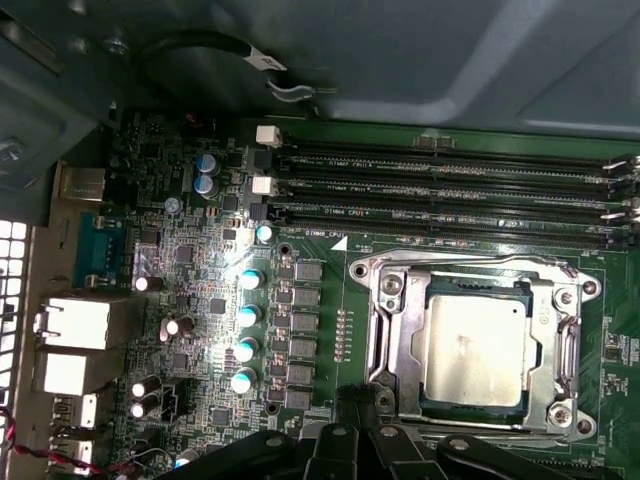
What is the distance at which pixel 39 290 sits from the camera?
140 mm

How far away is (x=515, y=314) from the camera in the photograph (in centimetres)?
15.5

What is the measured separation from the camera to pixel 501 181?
0.540 ft

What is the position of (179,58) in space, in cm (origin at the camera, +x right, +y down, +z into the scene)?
(-4.5, -6.1, 12.7)

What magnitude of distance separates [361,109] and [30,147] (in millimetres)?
117

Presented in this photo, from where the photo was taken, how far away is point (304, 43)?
0.405ft

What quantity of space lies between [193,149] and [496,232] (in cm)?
13.4

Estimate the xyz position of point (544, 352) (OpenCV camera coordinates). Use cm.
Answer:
(8.9, 4.1, 15.4)

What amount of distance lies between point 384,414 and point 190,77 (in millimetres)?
146

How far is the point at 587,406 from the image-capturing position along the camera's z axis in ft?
0.52

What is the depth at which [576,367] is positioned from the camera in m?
0.15

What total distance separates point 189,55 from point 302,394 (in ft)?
0.42

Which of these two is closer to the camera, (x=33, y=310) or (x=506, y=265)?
(x=33, y=310)

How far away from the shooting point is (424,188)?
16.6 cm

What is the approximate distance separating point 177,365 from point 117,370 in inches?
0.94

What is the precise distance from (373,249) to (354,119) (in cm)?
5.7

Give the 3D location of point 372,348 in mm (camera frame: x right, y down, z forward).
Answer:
(22, 41, 160)

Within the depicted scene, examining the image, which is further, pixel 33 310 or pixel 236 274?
pixel 236 274

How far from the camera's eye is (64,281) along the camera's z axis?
15.2 centimetres

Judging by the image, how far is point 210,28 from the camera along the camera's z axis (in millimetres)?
116
